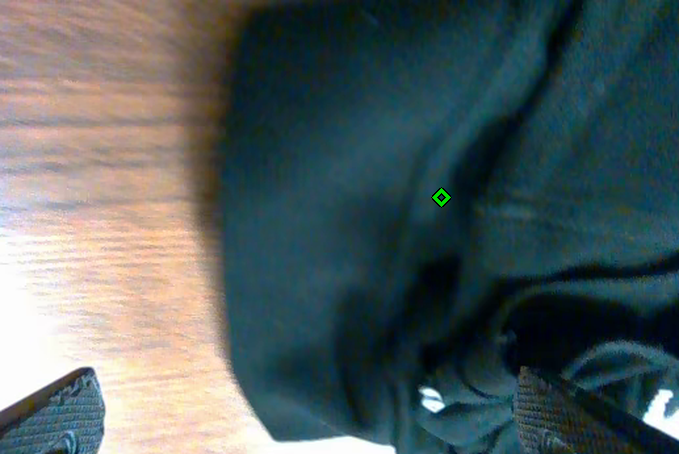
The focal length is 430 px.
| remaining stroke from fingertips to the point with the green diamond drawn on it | 5cm |
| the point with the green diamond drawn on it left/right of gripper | Right |
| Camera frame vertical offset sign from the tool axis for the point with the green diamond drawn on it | Up |
